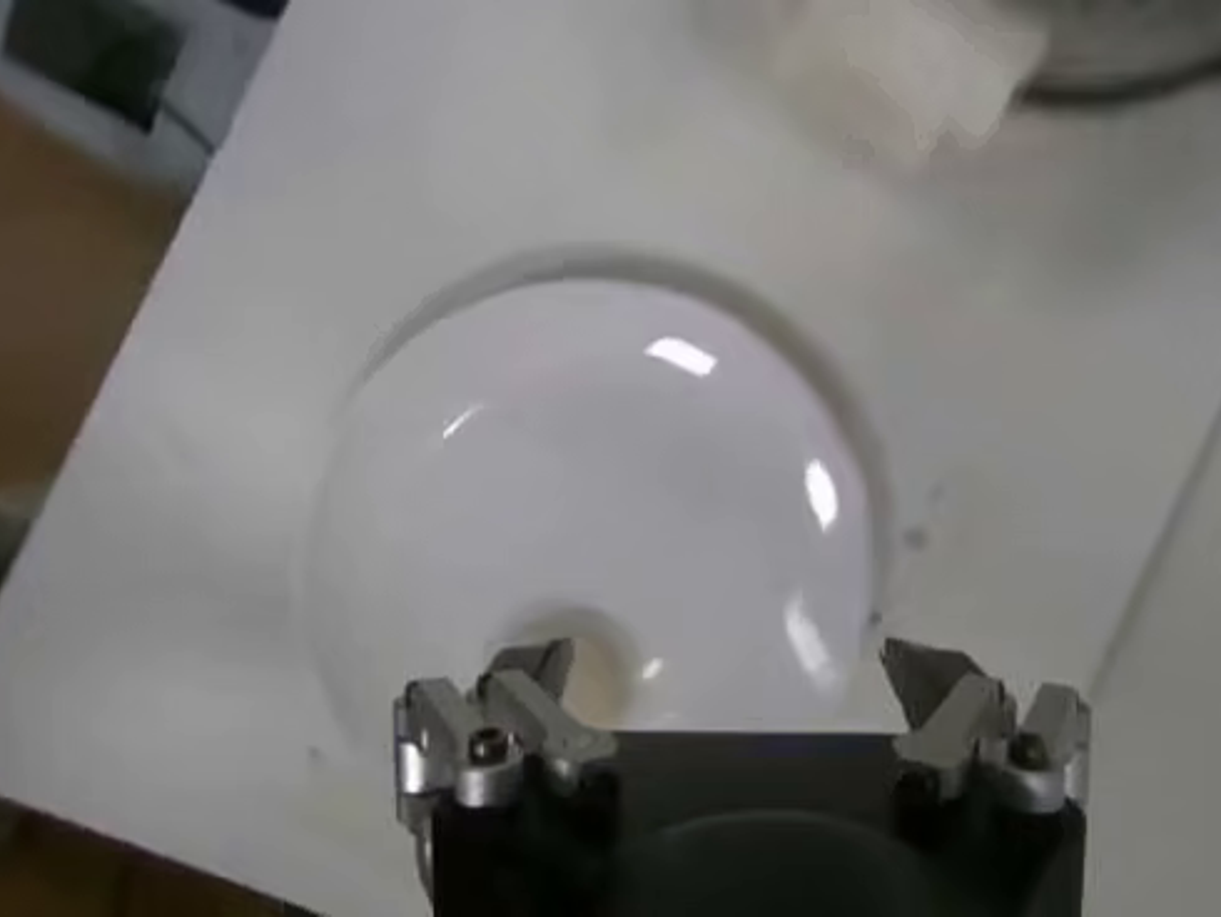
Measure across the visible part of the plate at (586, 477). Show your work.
Actual size ≈ 30.7 cm
Edges: (325, 504), (868, 504)
Apparent size = 868 − 325 = 543 px
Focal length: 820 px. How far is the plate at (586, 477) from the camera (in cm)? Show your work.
Distance from the camera = focal length × actual size ÷ apparent size = 820 × 30.7 ÷ 543 = 46.4 cm
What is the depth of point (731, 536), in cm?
47.5
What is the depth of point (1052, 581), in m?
0.512
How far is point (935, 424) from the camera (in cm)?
49.4
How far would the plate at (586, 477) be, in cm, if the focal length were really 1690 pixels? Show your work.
Distance from the camera = focal length × actual size ÷ apparent size = 1690 × 30.7 ÷ 543 = 95.5 cm
